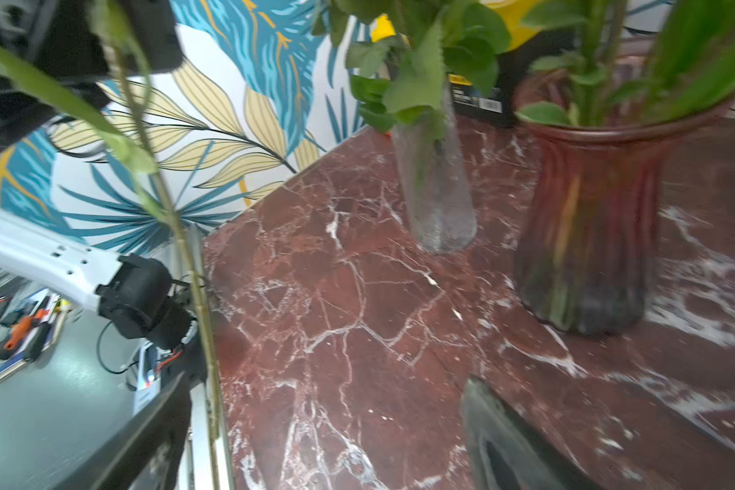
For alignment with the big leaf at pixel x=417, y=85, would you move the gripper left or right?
right
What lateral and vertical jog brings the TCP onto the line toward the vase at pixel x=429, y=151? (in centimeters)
right by 11.1, up by 0.8
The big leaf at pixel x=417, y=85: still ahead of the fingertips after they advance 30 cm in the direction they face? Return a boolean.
False
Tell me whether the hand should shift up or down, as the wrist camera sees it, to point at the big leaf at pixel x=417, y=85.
up
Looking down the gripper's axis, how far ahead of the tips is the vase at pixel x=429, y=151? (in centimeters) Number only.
25.5
